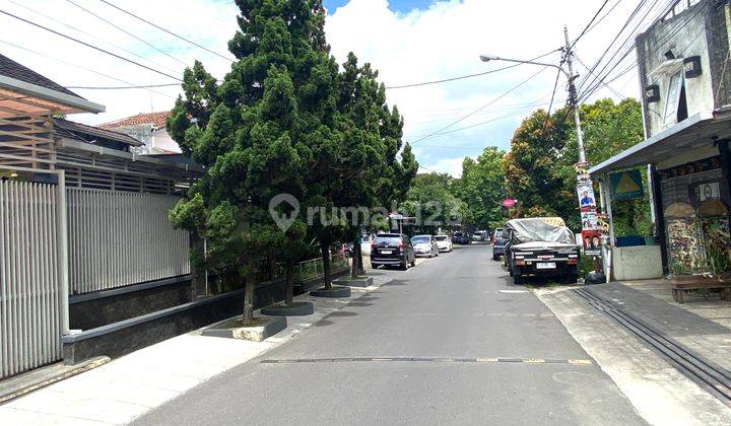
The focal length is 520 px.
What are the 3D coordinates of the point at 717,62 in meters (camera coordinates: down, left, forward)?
(-3.39, -7.92, 11.71)

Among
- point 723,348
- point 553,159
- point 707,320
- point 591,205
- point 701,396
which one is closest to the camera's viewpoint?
point 701,396

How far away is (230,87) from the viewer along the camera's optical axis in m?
9.41

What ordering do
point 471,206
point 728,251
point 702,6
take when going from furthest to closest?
point 471,206, point 702,6, point 728,251

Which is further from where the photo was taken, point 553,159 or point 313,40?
point 553,159

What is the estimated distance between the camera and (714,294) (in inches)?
414

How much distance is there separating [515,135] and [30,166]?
28.4m

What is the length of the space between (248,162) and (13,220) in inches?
134

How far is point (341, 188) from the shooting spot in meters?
13.1

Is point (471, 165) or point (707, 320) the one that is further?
point (471, 165)

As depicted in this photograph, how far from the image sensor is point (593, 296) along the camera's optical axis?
12.4 meters

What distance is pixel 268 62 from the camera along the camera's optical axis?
31.6ft

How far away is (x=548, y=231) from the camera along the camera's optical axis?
17.0 metres

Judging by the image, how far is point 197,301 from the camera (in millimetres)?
9719

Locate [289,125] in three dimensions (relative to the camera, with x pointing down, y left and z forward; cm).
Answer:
(-160, 138, 947)

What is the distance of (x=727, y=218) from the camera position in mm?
11539

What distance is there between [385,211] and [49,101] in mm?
12910

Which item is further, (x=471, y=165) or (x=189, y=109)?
(x=471, y=165)

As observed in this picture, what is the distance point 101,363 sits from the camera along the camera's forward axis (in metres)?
7.10

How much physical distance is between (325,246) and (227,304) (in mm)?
4177

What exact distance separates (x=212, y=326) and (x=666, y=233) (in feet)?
39.9

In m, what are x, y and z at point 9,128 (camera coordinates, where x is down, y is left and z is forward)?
(-1.22, 5.12, 7.48)

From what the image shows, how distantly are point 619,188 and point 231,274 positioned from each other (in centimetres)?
1065
